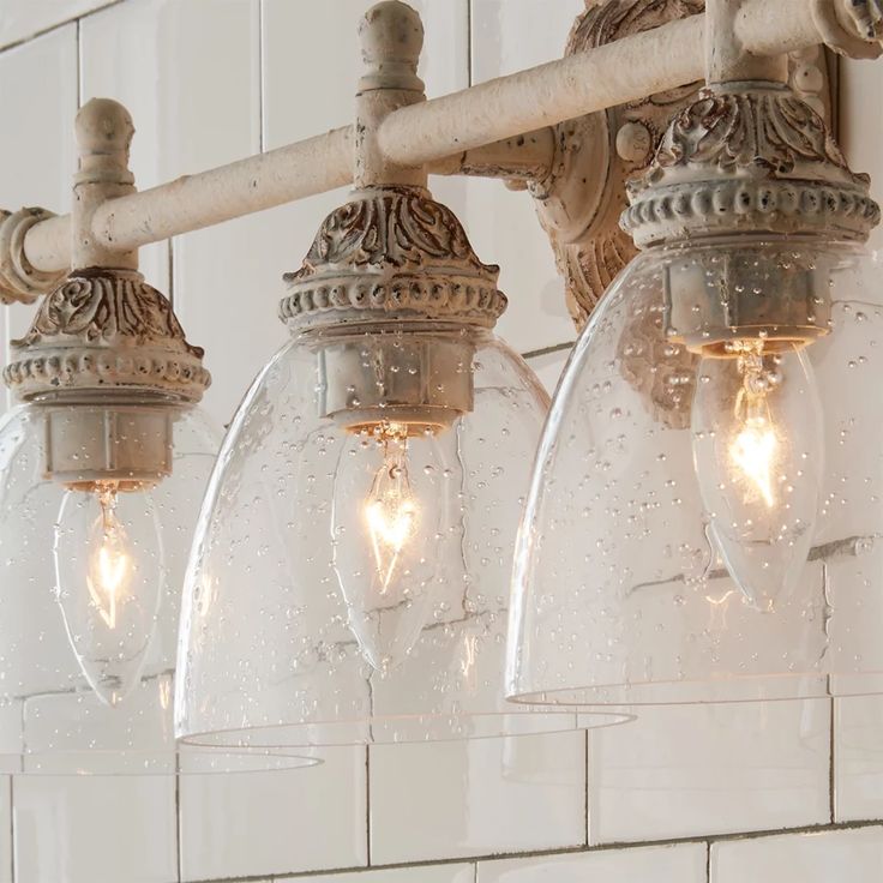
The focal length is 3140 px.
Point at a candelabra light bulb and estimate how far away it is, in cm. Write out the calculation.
Position in the image: (760, 463)
Endpoints: (752, 341), (767, 610)
Span in pixels = √((767 − 752)² + (610 − 341)²) = 269 px
Real span ≈ 7.6 cm
Depth = focal length × real span ÷ span in pixels = 3140 × 7.6 ÷ 269 = 88.7 cm
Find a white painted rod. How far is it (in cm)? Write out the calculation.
Position in the image: (262, 191)
Endpoints: (28, 234), (553, 133)
Span in pixels = √((553 − 28)² + (234 − 133)²) = 535 px
Real span ≈ 18.9 cm
Depth = focal length × real span ÷ span in pixels = 3140 × 18.9 ÷ 535 = 110.9 cm
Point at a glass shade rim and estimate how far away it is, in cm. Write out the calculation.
Position in the image: (408, 736)
Endpoints: (178, 739), (631, 718)
Span in pixels = √((631 − 178)² + (739 − 718)²) = 453 px
Real span ≈ 14.4 cm
Depth = focal length × real span ÷ span in pixels = 3140 × 14.4 ÷ 453 = 99.8 cm
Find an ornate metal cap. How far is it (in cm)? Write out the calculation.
Position in the image: (392, 265)
Endpoints: (284, 277), (498, 268)
Span in pixels = √((498 − 284)² + (277 − 268)²) = 214 px
Real span ≈ 6.7 cm
Depth = focal length × real span ÷ span in pixels = 3140 × 6.7 ÷ 214 = 98.3 cm
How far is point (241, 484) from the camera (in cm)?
97.5
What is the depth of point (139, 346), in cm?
110.9
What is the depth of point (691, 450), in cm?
87.9
